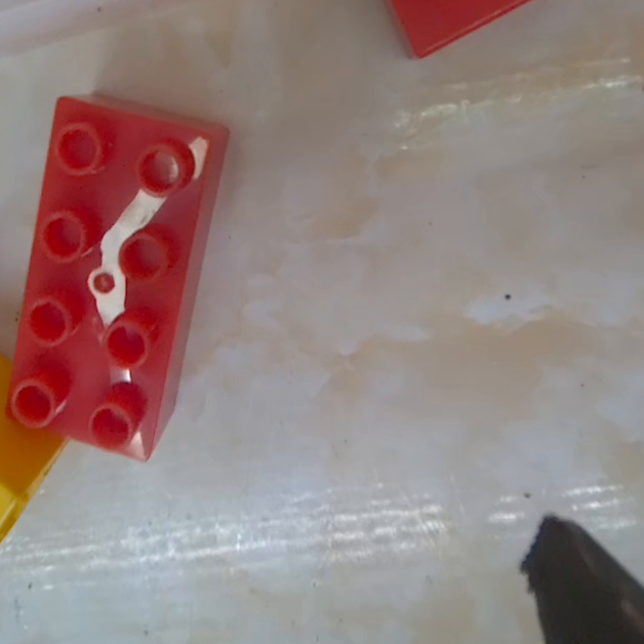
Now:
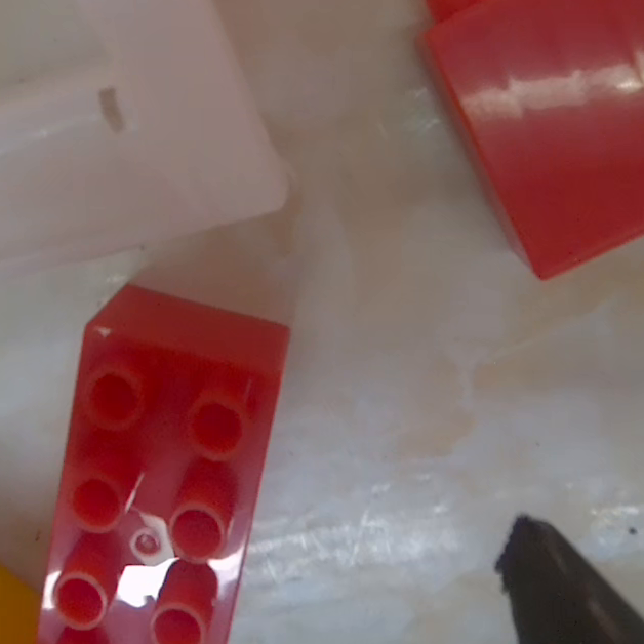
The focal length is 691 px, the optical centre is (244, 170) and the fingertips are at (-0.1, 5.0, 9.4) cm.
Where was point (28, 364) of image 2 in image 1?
[8, 166]
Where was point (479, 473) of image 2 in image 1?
[383, 249]
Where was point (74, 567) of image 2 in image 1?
[44, 294]
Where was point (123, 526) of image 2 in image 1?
[84, 264]
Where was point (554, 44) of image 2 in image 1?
out of view
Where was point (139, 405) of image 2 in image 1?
[99, 157]
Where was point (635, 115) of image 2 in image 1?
out of view
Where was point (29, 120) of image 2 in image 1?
out of view
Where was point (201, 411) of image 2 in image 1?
[150, 158]
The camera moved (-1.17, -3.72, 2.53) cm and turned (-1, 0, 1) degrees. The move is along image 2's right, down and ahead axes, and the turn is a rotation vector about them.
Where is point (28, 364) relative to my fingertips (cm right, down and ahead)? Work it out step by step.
In image 1: (8, 166)
Lens distortion: small
Corrected for the turn = (8, 166) rotated by (1, 0, -1) degrees = (8, 158)
Shift in y = 158 − 364 = -206 px
Pixels from centre = 158 − 170 = -12 px
Depth = (focal length × move down − pixels from centre × move ahead) ÷ shift = (691 × (-3.72) − (-12) × 2.53) ÷ (-206) = (-2570.52 − (-30.36)) ÷ (-206) = -2540.16 ÷ (-206) = 12.3 cm
Right of the camera ≈ -3.9 cm
Down from the camera ≈ 3.3 cm
From the fingertips = (right, down, depth) − fingertips = (-3.9, 3.3, 12.3) − (-0.1, 5.0, 9.4) = (-3.8, -1.7, 2.9) cm
Between the fingers? no
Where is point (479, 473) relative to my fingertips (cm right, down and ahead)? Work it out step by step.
In image 1: (383, 249)
Lens distortion: small
Corrected for the turn = (383, 249) rotated by (1, 0, -1) degrees = (384, 234)
Shift in y = 234 − 473 = -239 px
Pixels from centre = 234 − 170 = 64 px
Depth = (focal length × move down − pixels from centre × move ahead) ÷ shift = (691 × (-3.72) − 64 × 2.53) ÷ (-239) = (-2570.52 − 161.92) ÷ (-239) = -2732.44 ÷ (-239) = 11.4 cm
Right of the camera ≈ 3.9 cm
Down from the camera ≈ 4.7 cm
From the fingertips = (right, down, depth) − fingertips = (3.9, 4.7, 11.4) − (-0.1, 5.0, 9.4) = (4.0, -0.3, 2.0) cm
Between the fingers? no
